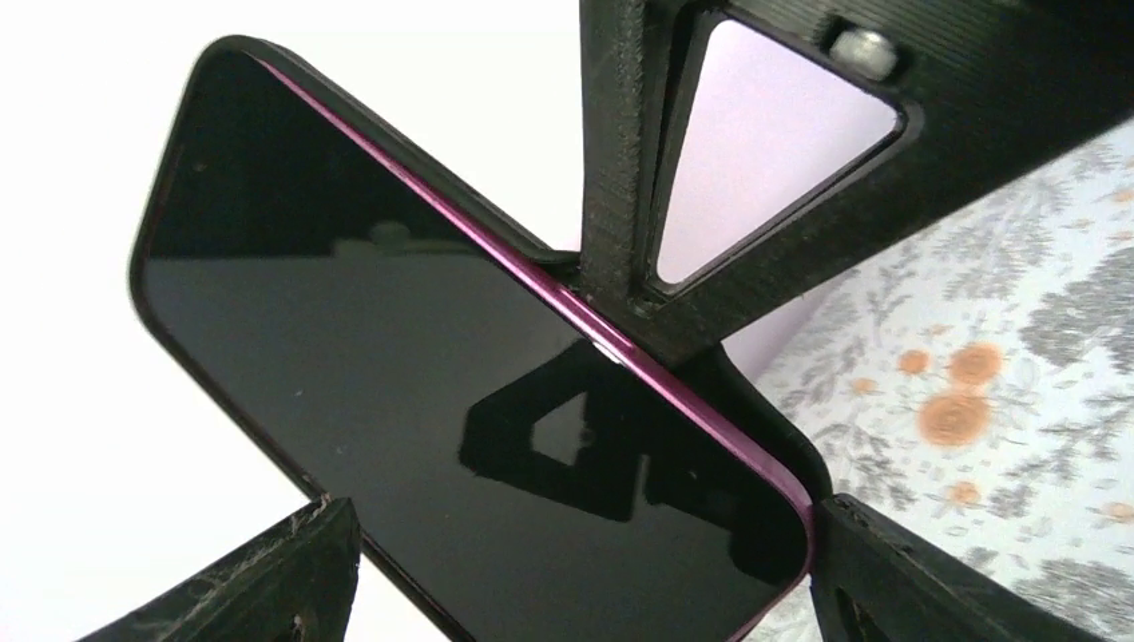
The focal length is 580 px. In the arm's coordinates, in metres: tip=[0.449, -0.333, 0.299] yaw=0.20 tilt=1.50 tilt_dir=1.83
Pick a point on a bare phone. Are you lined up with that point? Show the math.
Bare phone: at (581, 514)
Where the gripper would land, going straight down: (684, 606)
Error right in the image ≈ -0.007 m
Error up in the image ≈ 0.013 m
Image right, in the arm's axes = (cos(yaw), sin(yaw)) = (cos(0.20), sin(0.20)) = (0.980, 0.199)
Image up, in the arm's axes = (-sin(yaw), cos(yaw)) = (-0.199, 0.980)
Move = error right × image right + error up × image up = -0.007 × (0.980, 0.199) + 0.013 × (-0.199, 0.980) = (-0.009, 0.011) m
New position = tip + move = (0.449, -0.333) + (-0.009, 0.011) = (0.440, -0.322) m
Distance to move = √((-0.009)² + 0.011²) = 0.014 m
Lined up (within 0.02 m)? 0.014 < 0.02, so yes
